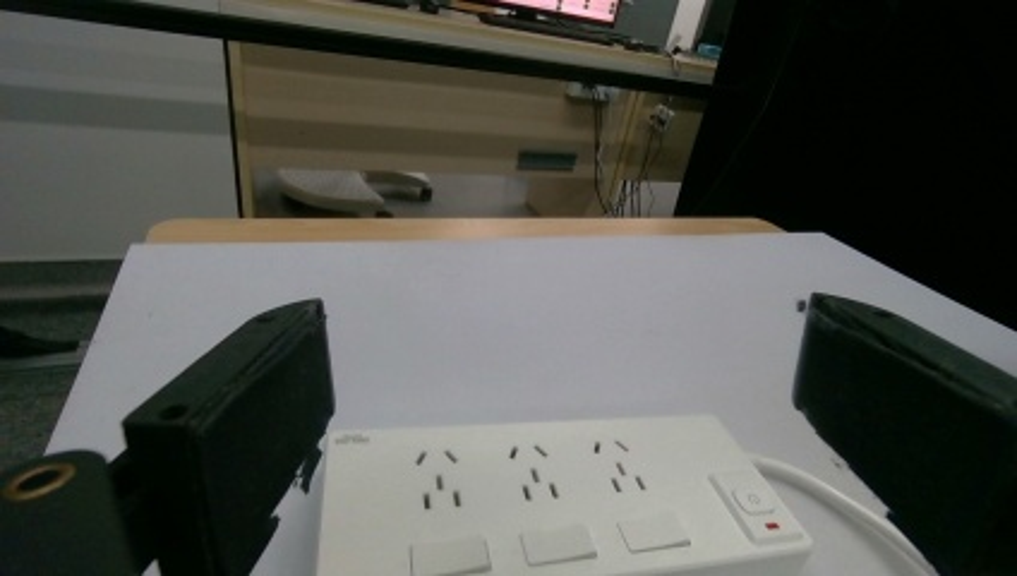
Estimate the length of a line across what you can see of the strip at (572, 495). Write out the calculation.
Actual span ≈ 21.3 cm
Endpoints: (325, 495), (778, 495)
Span in the image = 778 - 325 = 453 px
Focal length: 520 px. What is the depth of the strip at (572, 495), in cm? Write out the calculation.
Distance from the camera = focal length × actual span / span in the image = 520 × 21.3 / 453 = 24.5 cm
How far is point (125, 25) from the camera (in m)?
0.890
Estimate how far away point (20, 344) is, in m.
1.089
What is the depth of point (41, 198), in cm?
121.6
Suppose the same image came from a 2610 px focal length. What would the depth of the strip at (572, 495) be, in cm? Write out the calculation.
Distance from the camera = focal length × actual span / span in the image = 2610 × 21.3 / 453 = 122.7 cm
